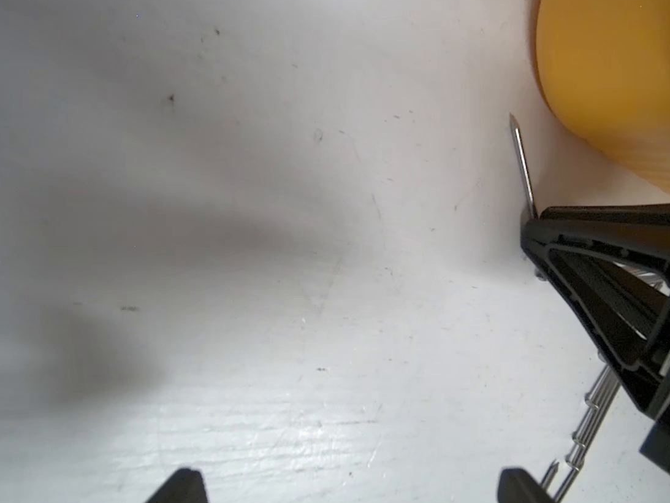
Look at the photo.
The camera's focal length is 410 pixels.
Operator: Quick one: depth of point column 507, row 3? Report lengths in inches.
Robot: Along the camera's viewing axis, point column 507, row 3 is 6.3 inches out.
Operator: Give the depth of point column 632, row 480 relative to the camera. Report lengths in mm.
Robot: The distance between the lens and point column 632, row 480 is 272 millimeters.
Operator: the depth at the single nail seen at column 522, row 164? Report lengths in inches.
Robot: The single nail seen at column 522, row 164 sits 6.9 inches from the camera.
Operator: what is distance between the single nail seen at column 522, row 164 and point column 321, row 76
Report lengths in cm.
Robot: The 3D distance between the single nail seen at column 522, row 164 and point column 321, row 76 comes to 9.9 centimeters.
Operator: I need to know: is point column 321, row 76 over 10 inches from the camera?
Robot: No
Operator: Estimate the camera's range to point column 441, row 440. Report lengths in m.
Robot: From the lens, point column 441, row 440 is about 0.177 meters away.
